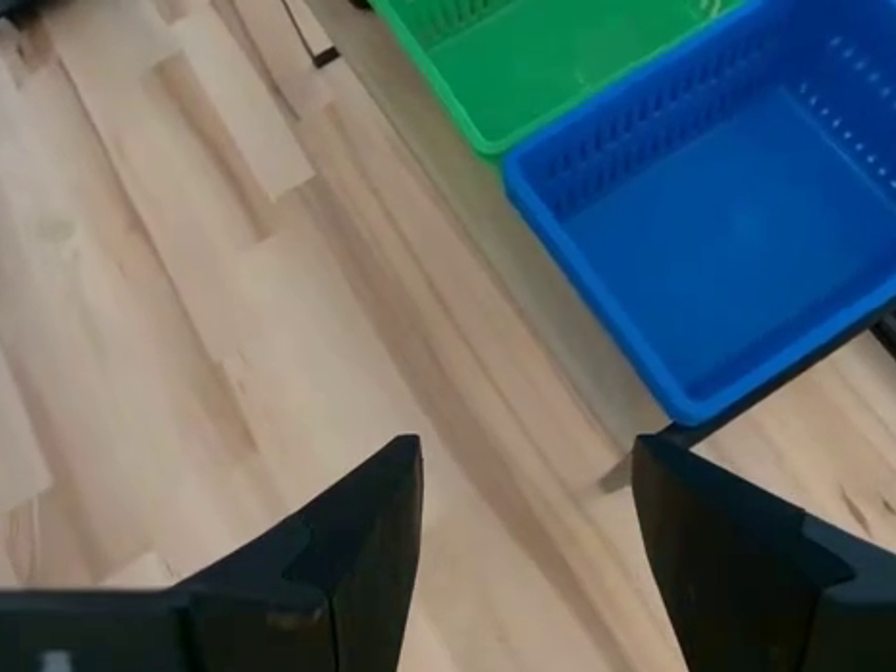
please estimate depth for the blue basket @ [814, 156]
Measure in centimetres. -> 26.9 cm.
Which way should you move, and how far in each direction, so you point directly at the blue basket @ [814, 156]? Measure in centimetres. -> Right: 13.4 cm; up: 4.0 cm.
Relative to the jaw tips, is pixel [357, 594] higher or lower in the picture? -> Lower.
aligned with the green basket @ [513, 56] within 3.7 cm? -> Nope.
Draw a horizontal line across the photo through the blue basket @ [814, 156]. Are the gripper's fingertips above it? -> Nope.
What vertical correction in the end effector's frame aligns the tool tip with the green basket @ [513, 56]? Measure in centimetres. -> Up: 8.4 cm.
